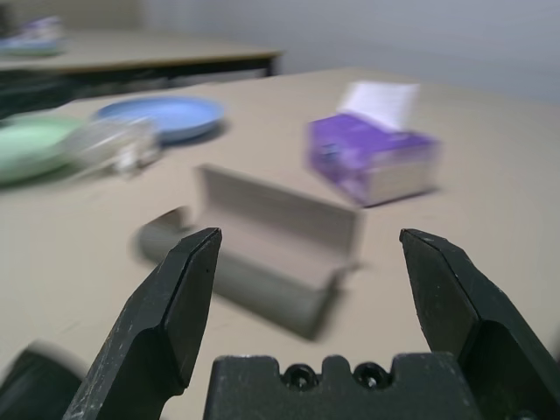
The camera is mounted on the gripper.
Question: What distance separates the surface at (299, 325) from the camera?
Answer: around 20.9 centimeters

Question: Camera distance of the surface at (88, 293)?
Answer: around 23.3 centimeters

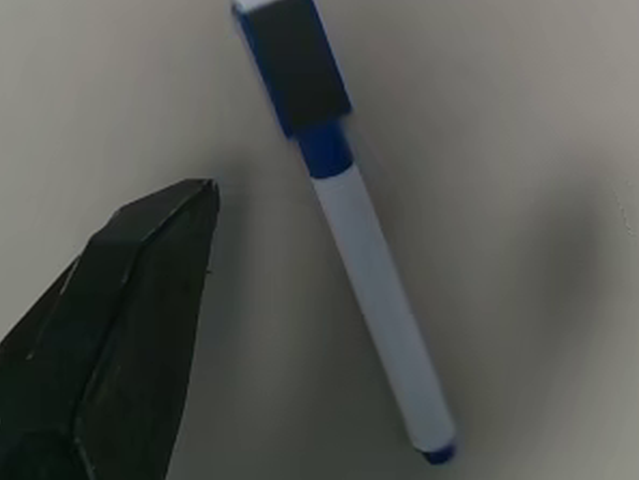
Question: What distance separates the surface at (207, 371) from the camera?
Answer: around 16.6 centimeters

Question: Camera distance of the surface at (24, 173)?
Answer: around 14.4 centimeters

